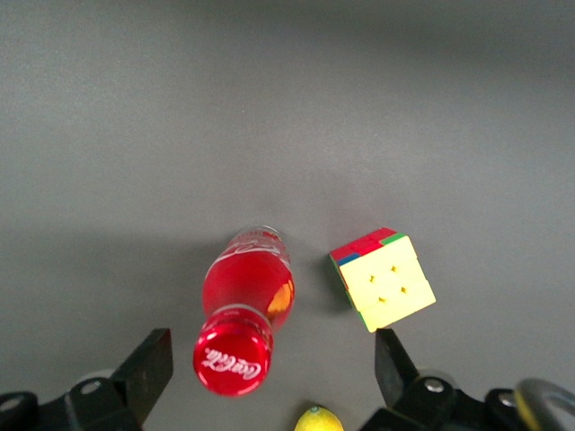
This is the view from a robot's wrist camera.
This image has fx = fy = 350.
Operator: If a visual-servo error is the puzzle cube located at 383,278's pixel position minus the coke bottle located at 243,320's, does the x part of that error point left or right?
(A) right (B) left
Robot: (A)
Operator: Is it untrue that the coke bottle located at 243,320 is not right of the puzzle cube located at 383,278?
(A) no (B) yes
Robot: (A)
